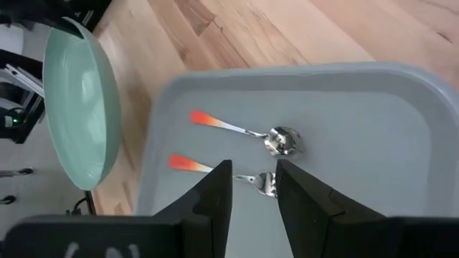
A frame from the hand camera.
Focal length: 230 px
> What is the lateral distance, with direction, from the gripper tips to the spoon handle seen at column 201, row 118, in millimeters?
53 mm left
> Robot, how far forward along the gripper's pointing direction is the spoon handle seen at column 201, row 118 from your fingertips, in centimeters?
21.4 cm
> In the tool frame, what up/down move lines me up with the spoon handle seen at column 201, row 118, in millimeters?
42 mm down
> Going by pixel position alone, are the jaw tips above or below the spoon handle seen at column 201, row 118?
below
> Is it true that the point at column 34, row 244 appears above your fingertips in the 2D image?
no
